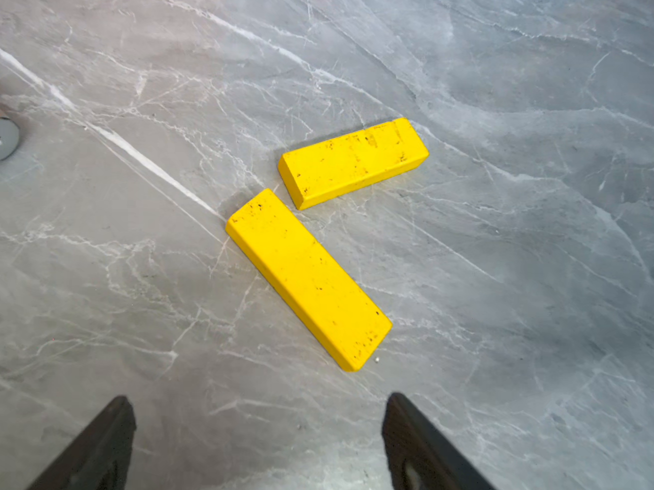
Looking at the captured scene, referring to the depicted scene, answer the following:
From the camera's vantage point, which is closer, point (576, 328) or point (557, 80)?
point (576, 328)

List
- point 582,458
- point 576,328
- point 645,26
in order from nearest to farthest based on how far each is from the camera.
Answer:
point 582,458, point 576,328, point 645,26

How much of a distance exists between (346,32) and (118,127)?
0.606 ft

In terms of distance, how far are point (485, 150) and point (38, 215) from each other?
0.28 meters

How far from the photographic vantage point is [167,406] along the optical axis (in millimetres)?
141

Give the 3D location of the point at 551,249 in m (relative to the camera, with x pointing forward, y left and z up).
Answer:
(0.245, -0.138, -0.001)

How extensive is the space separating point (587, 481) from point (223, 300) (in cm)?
19.5

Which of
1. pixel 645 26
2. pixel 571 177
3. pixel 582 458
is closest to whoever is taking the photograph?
pixel 582 458

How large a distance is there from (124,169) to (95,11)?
0.12m

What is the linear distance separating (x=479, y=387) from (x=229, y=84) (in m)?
0.22

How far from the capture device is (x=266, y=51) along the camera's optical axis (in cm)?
22.8

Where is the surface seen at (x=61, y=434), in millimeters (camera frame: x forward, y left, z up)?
(124, 108, -73)

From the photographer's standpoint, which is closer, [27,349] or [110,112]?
[27,349]

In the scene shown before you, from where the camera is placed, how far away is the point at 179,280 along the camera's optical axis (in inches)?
6.27

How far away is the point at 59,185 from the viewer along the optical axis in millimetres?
152

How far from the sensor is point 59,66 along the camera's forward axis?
0.566 ft

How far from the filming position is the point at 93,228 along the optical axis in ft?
0.50

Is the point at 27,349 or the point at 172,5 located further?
the point at 172,5

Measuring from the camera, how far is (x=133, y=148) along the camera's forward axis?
172 mm

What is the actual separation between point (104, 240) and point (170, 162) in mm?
54

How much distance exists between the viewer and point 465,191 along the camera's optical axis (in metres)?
0.24

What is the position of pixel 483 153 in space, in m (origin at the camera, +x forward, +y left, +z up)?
(0.258, -0.106, 0.061)

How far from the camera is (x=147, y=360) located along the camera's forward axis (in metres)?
0.14
